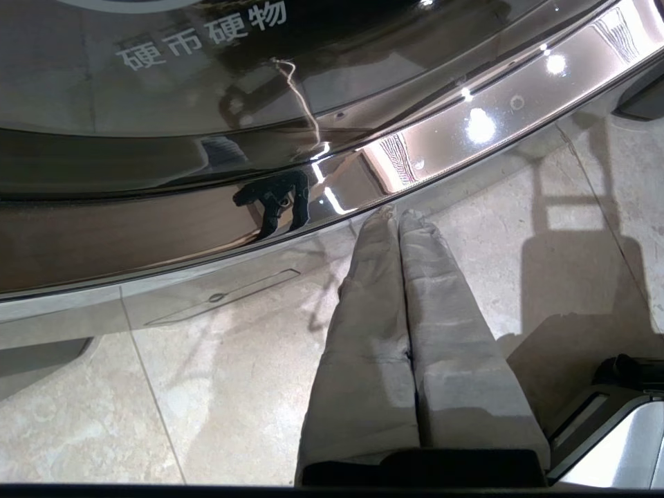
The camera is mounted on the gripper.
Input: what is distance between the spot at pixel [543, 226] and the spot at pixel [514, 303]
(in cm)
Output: about 11.7 cm
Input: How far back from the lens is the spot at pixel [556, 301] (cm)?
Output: about 61.2 cm
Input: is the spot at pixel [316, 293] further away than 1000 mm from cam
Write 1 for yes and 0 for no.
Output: 0
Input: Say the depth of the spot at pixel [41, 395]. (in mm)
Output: about 636 mm
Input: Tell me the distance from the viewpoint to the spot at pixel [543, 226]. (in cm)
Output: about 62.6 cm
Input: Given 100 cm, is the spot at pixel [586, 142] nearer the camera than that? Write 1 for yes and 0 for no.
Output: 1
